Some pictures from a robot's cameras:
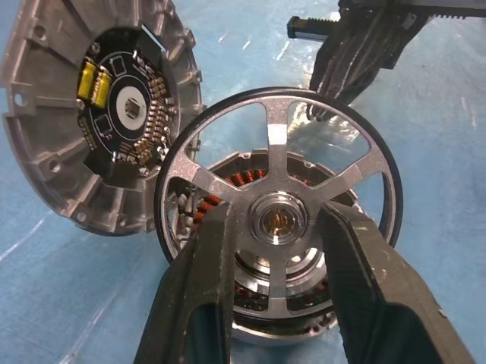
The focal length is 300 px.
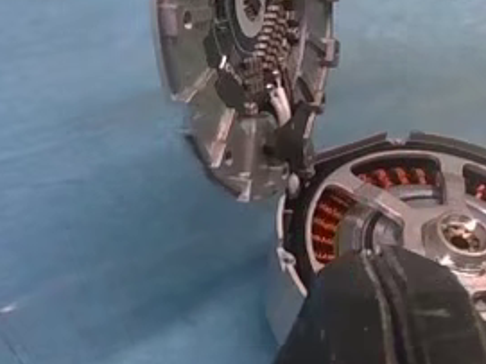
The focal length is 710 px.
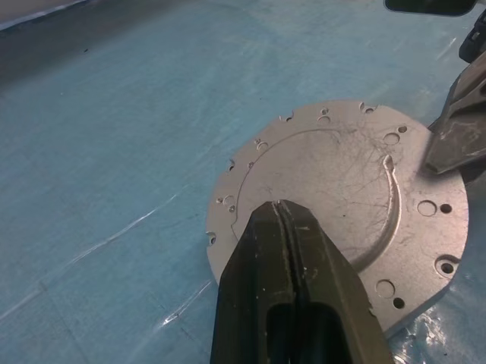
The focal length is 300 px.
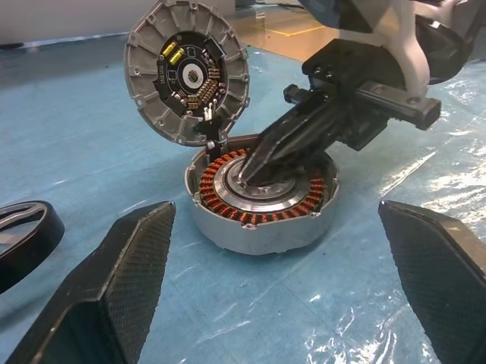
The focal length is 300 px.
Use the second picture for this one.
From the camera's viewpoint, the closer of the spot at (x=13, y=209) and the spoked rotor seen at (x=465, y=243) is the spoked rotor seen at (x=465, y=243).
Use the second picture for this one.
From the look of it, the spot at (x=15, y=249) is 20.3 centimeters from the camera.
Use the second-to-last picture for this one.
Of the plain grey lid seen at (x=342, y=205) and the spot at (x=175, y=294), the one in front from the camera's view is the plain grey lid seen at (x=342, y=205).
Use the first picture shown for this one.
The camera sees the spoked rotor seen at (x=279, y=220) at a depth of 9.7 centimeters.
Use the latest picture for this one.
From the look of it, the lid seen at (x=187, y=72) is 18.9 centimeters from the camera.
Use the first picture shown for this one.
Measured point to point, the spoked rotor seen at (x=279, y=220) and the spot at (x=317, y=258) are 3.4 centimeters apart.
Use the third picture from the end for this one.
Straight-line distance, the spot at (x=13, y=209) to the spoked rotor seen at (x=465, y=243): 13.1 centimeters.
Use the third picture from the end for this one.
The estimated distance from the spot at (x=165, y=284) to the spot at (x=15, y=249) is 4.4 centimeters.
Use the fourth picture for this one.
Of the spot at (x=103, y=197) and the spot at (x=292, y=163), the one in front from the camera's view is the spot at (x=292, y=163).
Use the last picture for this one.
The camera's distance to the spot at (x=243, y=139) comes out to 21.6 centimeters.
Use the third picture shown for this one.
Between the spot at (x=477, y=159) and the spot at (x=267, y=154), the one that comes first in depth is the spot at (x=477, y=159).
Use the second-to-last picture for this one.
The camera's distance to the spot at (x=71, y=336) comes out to 13.4 centimeters.
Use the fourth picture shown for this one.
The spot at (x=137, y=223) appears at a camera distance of 7.9 centimeters.
